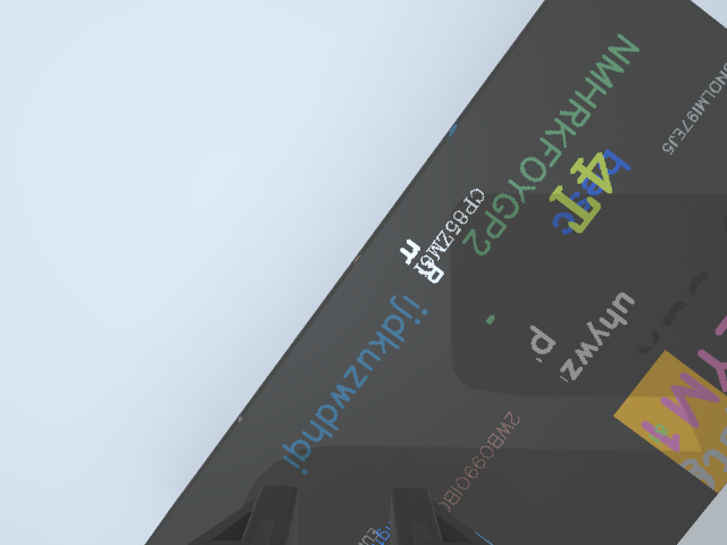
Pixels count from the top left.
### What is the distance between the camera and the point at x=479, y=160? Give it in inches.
About 4.6 inches.

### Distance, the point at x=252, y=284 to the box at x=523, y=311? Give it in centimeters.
About 7.1 centimeters.

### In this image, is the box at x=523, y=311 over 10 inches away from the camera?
No.

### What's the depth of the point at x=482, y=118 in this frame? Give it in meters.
About 0.117 meters.

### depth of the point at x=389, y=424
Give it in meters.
About 0.121 meters.

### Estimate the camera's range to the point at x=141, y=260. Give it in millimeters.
About 146 millimeters.

